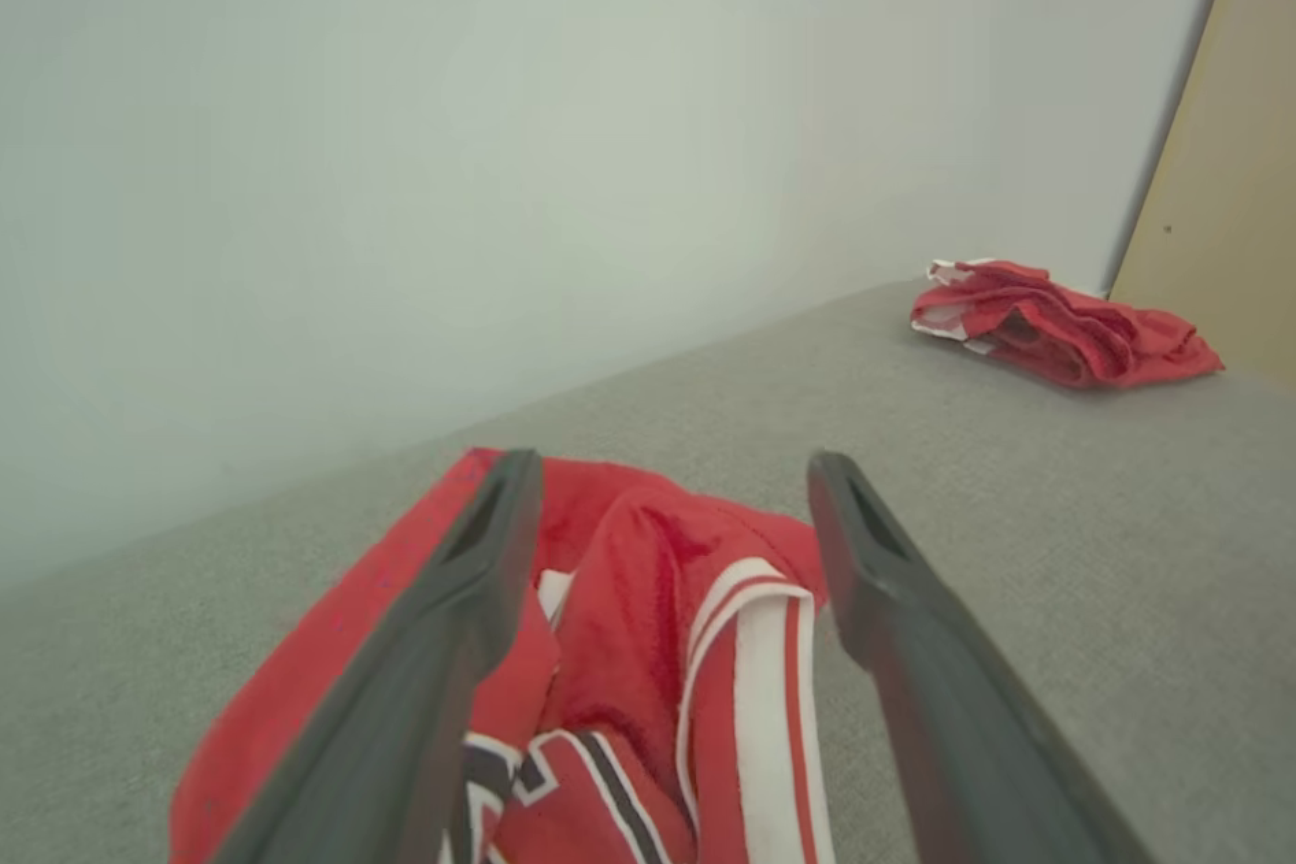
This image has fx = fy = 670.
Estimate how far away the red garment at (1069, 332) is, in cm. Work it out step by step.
True span: about 17.1 cm
Edges: (934, 287), (1195, 375)
Span in pixels = sqrt((1195 - 934)^2 + (375 - 287)^2) = 275 px
Depth = focal length * true span / span in pixels = 670 * 17.1 / 275 = 41.7 cm
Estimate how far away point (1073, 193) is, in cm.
99.7
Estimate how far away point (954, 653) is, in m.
0.068
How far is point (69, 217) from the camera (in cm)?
35.7
